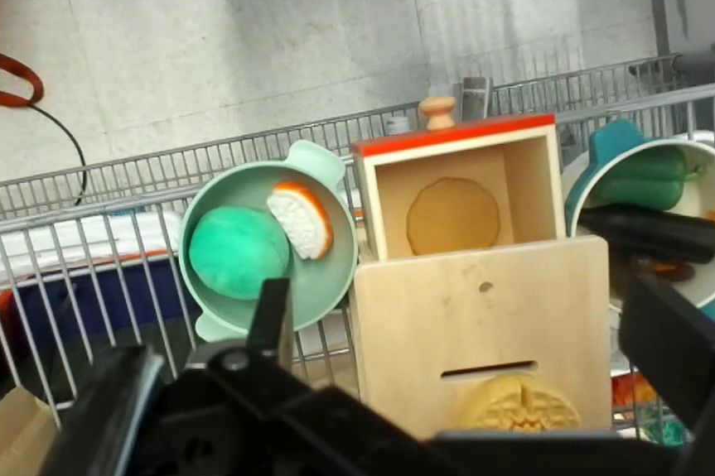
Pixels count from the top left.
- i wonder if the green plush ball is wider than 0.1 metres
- no
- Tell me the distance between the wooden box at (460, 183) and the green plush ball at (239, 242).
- 0.160 metres
